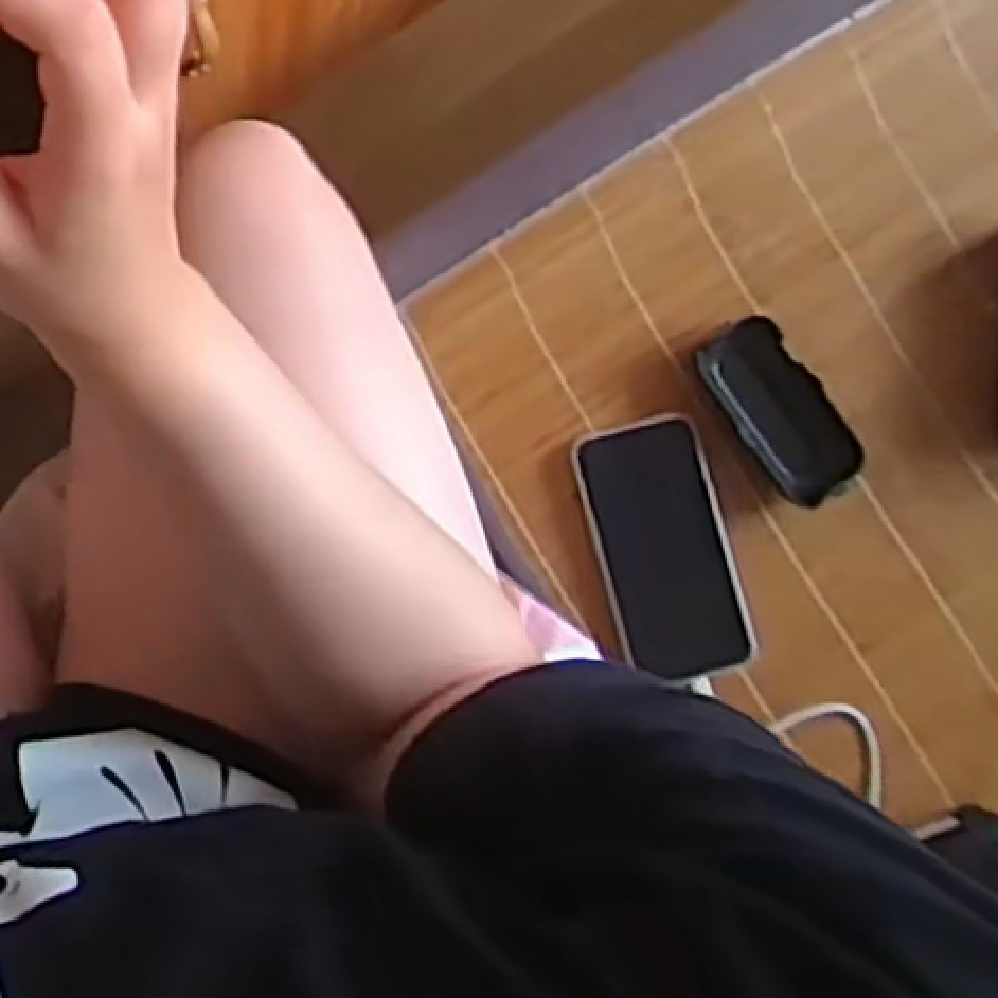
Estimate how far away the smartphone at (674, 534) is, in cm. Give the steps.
Edge pixels: (626, 426), (696, 685)
True span across the line of sight ≈ 16.0 cm
Span in pixels = √((696 - 626)² + (685 - 426)²) = 268 px
Focal length ≈ 1270 px
Distance = focal length × true span / span in pixels = 1270 × 16.0 / 268 = 75.8 cm
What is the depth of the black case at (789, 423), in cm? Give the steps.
Edge pixels: (724, 327), (836, 494)
True span across the line of sight ≈ 12.1 cm
Span in pixels = √((836 - 724)² + (494 - 327)²) = 201 px
Distance = focal length × true span / span in pixels = 1270 × 12.1 / 201 = 76.5 cm
